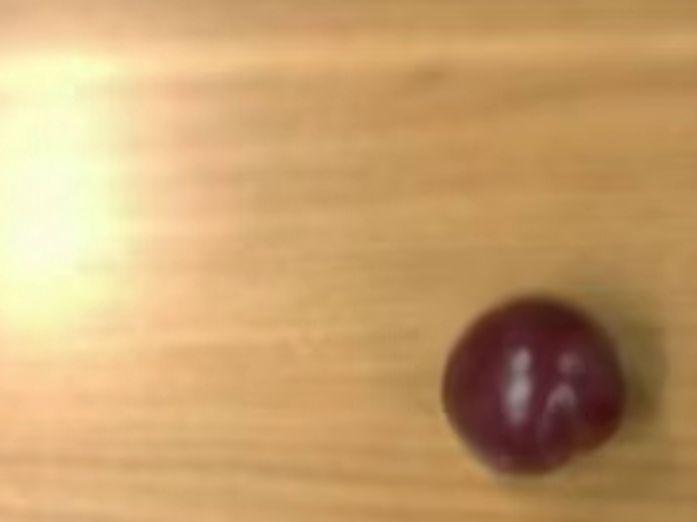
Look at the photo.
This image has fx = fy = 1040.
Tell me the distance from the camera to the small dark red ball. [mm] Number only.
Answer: 278
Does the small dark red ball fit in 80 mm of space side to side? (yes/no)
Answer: Yes
